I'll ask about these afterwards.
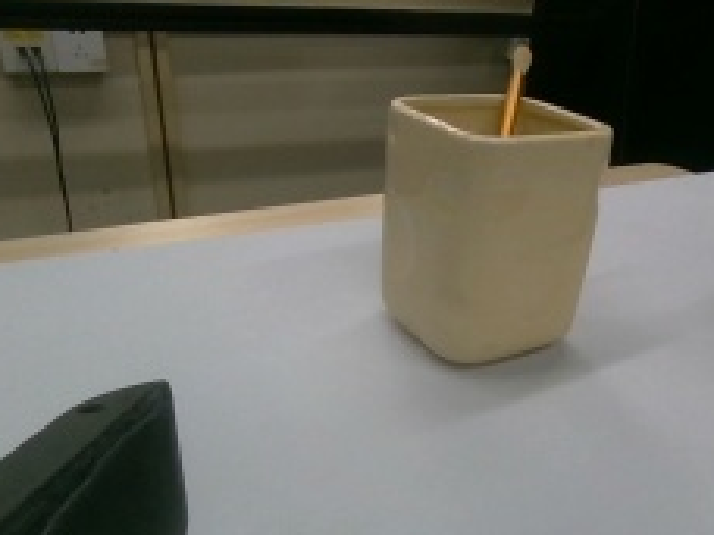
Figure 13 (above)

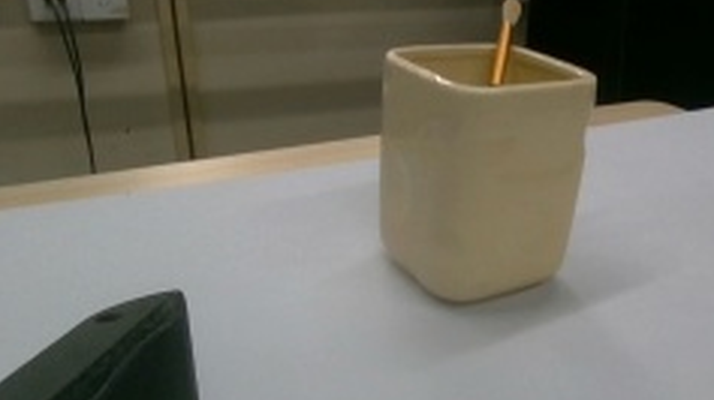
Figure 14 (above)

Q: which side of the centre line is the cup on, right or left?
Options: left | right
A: right
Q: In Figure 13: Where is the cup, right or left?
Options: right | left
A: right
